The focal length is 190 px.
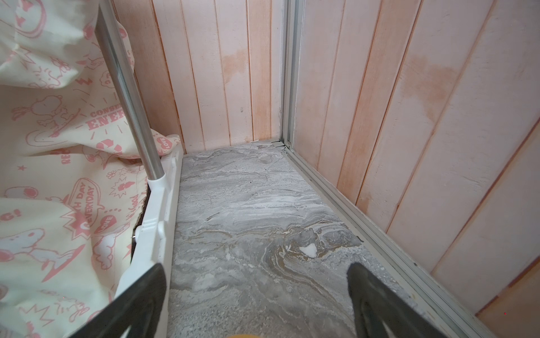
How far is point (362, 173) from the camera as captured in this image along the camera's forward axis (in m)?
0.338

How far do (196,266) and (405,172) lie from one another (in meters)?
0.304

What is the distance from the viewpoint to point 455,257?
221 millimetres

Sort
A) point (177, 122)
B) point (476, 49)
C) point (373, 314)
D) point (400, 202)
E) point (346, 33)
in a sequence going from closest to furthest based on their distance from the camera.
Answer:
point (373, 314) < point (476, 49) < point (400, 202) < point (346, 33) < point (177, 122)

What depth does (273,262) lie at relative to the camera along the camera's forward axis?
0.233 meters

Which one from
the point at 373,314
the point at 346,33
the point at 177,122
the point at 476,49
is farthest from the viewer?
the point at 177,122

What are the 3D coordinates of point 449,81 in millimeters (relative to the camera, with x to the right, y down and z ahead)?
(209, -87, 206)

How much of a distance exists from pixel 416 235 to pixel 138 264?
34.5 centimetres

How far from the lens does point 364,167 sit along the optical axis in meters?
0.331

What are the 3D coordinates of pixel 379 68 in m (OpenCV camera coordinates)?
(0.178, -0.135, 0.277)

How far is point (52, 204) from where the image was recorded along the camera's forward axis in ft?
0.607

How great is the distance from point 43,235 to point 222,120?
373mm

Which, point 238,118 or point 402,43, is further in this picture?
point 238,118

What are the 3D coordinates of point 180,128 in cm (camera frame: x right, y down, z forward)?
(-19.5, -8.7, 46.9)

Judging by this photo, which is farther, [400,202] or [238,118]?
[238,118]

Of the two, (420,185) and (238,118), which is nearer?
(420,185)

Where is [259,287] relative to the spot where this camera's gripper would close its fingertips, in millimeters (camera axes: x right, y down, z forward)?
(0, 74, 113)

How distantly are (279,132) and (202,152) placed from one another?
0.734 ft

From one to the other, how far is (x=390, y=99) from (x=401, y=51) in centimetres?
5.6

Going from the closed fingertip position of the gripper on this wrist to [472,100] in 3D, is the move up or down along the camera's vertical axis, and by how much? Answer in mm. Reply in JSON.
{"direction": "up", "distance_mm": 113}

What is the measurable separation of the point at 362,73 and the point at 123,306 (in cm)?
37.1

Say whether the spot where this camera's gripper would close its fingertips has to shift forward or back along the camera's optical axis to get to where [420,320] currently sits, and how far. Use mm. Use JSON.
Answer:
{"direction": "back", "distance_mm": 35}

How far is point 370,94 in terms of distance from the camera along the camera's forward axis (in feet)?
0.981

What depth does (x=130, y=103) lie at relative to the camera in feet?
0.730

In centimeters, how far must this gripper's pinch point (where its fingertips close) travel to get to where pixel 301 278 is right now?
14.6

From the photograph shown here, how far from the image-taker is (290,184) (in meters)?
0.360

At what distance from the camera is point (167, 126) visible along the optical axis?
0.458m
